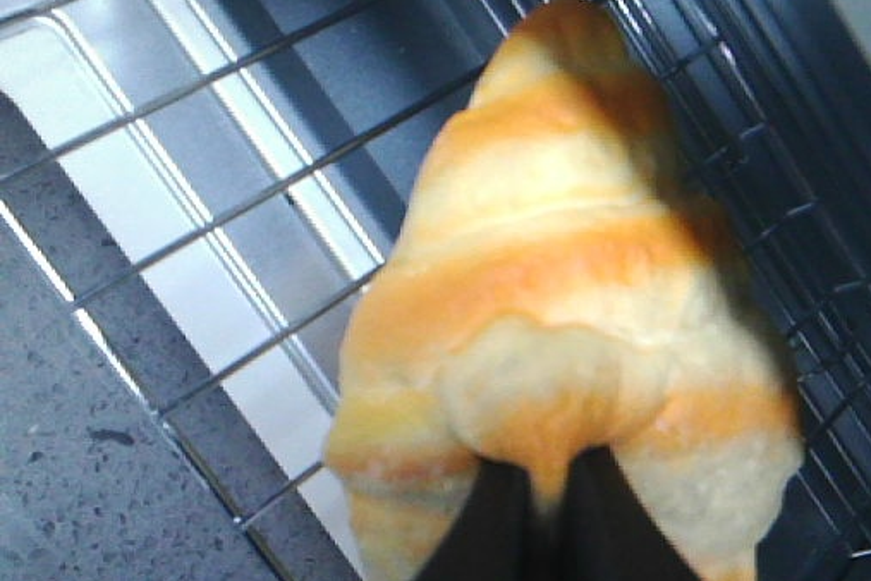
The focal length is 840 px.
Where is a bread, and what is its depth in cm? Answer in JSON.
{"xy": [559, 308], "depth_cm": 11.9}
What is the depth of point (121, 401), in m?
0.21
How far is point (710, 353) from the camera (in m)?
0.13
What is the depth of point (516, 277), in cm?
12.1
